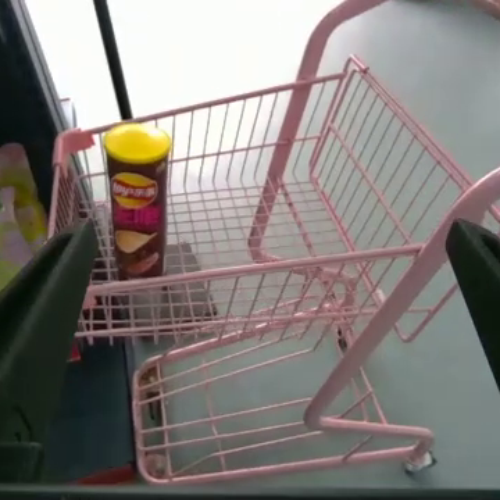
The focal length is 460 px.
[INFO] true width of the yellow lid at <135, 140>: 66 mm
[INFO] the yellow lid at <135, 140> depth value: 471 mm
